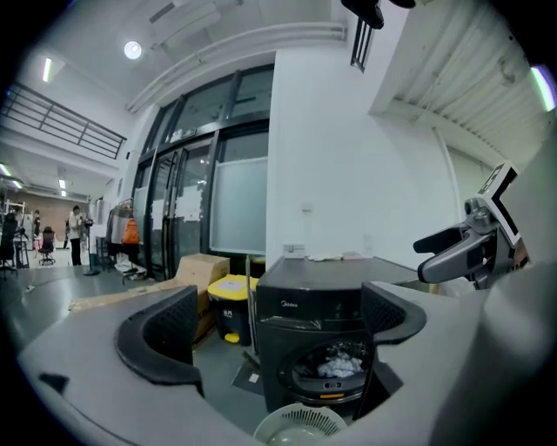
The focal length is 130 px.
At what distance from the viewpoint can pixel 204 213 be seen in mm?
1622

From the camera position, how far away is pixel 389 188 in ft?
3.478

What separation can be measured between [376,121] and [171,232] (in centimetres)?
319.7

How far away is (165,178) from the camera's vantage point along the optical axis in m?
1.895

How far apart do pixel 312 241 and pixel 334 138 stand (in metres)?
1.064

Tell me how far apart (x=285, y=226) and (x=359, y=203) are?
71.8 centimetres

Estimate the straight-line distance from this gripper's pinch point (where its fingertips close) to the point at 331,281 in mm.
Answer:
328

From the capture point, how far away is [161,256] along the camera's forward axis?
1.740m

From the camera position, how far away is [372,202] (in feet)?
3.561

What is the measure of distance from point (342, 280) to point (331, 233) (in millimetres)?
805

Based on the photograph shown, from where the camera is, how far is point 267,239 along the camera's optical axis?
3.857 ft

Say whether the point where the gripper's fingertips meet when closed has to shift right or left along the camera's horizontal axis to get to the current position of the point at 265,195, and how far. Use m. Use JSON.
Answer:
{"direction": "left", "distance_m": 0.207}

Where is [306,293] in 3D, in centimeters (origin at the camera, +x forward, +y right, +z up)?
(33.0, 6.9, -19.6)

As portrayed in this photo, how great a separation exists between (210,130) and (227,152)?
0.513m

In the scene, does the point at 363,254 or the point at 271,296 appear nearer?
the point at 271,296

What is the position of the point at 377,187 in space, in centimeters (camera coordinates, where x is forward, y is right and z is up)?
(108.2, 91.7, 33.0)

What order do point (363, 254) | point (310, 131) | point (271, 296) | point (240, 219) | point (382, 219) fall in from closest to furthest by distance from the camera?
point (271, 296) → point (363, 254) → point (382, 219) → point (310, 131) → point (240, 219)

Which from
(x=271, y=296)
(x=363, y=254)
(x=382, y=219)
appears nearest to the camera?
(x=271, y=296)

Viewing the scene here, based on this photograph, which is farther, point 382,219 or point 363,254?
point 382,219

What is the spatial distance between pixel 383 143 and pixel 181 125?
12.013 feet

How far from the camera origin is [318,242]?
3.755 ft

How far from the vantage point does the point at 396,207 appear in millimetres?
1041

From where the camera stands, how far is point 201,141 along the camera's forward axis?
1768 millimetres

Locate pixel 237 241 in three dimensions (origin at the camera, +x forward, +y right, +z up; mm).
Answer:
(1617, -563, -250)

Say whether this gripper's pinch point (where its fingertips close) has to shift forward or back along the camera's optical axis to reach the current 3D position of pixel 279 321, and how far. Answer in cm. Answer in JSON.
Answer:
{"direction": "forward", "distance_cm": 22.6}

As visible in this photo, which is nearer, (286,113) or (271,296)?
(271,296)

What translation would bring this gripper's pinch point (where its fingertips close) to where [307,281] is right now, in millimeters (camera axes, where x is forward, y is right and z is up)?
(275, 73, -132)
